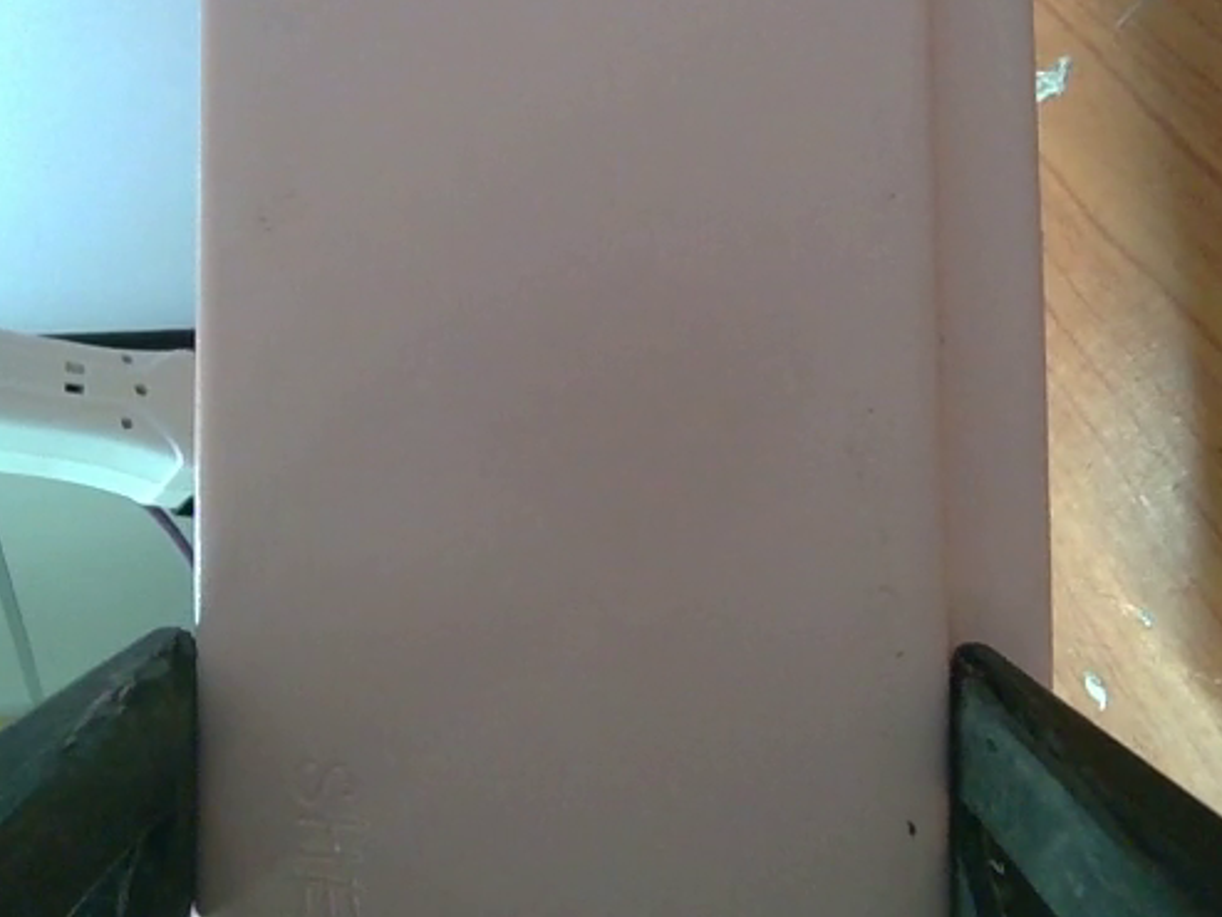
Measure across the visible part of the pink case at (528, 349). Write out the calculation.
Actual span ≈ 7.6 cm
Endpoints: (202, 349), (1039, 349)
Apparent span = 1039 - 202 = 837 px
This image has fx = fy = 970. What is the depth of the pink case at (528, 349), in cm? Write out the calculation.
Depth = focal length · actual span / apparent span = 970 · 7.6 / 837 = 8.8 cm
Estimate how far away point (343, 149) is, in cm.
8.3
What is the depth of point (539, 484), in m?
0.08
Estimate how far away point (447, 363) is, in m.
0.08
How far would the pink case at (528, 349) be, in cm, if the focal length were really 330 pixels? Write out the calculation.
Depth = focal length · actual span / apparent span = 330 · 7.6 / 837 = 3.0 cm
